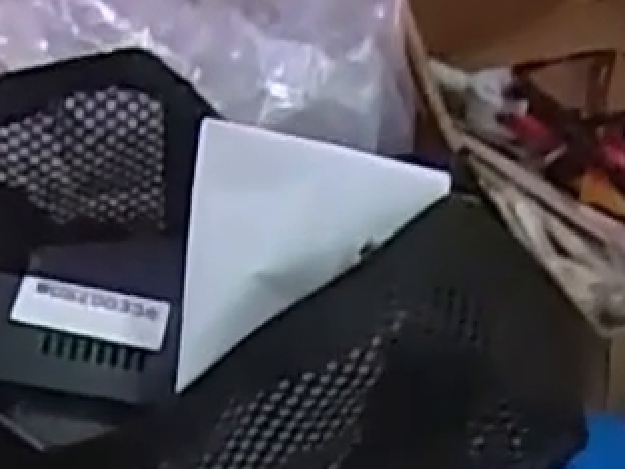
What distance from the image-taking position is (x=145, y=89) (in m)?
0.411

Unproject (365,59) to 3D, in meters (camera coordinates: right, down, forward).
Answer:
(0.016, -0.051, 0.412)

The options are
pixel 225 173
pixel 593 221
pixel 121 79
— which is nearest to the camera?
pixel 225 173

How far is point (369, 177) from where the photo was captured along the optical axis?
13.85 inches

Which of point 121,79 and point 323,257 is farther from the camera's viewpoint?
point 121,79

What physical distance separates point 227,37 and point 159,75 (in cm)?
3.5

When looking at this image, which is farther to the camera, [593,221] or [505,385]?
[593,221]

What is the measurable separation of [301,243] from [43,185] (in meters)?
0.132

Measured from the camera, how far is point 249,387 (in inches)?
12.79

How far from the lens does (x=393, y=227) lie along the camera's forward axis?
1.139ft

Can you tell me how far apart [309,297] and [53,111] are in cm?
11.8

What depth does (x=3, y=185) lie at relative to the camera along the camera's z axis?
17.41 inches

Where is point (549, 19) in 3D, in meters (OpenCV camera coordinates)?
(0.083, -0.075, 0.494)

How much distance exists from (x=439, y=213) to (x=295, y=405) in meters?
0.064

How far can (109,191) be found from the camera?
439mm

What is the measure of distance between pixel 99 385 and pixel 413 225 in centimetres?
9.1

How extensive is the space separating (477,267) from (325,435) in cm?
6.2

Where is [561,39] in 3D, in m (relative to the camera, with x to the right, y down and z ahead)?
(0.089, -0.069, 0.500)

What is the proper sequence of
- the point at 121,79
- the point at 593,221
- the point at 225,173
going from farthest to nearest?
1. the point at 593,221
2. the point at 121,79
3. the point at 225,173

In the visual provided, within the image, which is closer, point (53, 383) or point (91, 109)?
point (53, 383)

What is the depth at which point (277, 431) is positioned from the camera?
1.106 ft

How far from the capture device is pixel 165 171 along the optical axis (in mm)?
428

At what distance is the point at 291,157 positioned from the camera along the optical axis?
0.346 meters
